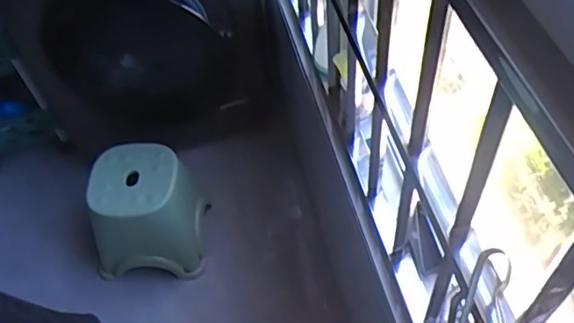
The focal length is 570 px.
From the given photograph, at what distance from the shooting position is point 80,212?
1.786 m

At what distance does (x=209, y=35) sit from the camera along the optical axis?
1432 mm

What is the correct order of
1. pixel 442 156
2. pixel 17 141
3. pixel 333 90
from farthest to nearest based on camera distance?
pixel 17 141
pixel 333 90
pixel 442 156

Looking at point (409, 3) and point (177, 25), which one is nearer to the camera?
point (409, 3)

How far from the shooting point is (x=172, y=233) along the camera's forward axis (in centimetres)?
153.8

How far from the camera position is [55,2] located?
1334mm

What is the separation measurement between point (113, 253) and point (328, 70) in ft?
2.609

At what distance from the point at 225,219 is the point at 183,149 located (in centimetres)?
26.2

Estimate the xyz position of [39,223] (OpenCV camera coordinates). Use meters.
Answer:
(-0.776, 0.194, 1.784)

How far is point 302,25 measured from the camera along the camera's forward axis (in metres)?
1.366

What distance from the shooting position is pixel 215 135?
5.907 ft

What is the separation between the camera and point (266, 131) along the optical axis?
1821mm

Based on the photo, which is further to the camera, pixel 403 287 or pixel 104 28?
pixel 104 28

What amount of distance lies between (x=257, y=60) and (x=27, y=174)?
0.822 m

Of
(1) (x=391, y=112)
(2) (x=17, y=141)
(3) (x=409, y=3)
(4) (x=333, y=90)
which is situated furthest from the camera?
(2) (x=17, y=141)

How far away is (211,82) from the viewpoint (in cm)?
161.6

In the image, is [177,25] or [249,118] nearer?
[177,25]

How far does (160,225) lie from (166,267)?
116 mm

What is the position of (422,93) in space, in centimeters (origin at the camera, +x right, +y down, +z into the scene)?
(15.4, -7.7, 64.8)

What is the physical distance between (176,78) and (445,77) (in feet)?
3.082

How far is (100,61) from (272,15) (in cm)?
48.7

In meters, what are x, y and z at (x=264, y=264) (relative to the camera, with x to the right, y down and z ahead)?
(-0.082, 0.379, 2.097)

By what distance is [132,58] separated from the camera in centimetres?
152.1
